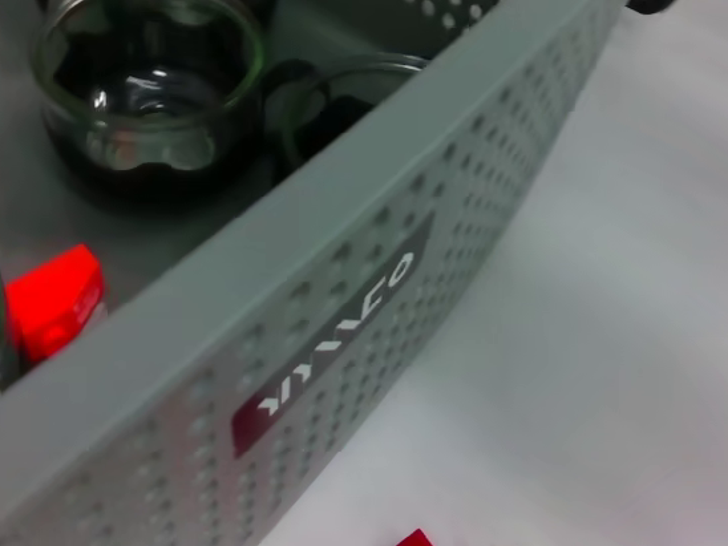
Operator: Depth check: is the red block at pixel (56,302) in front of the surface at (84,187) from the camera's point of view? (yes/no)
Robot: yes
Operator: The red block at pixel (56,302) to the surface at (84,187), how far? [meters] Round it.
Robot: 0.06 meters
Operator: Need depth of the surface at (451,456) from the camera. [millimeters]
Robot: 250 millimeters
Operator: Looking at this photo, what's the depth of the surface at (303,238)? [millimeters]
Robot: 94 millimeters
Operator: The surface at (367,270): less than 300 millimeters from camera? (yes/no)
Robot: yes
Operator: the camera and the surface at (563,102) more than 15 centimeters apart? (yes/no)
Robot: yes
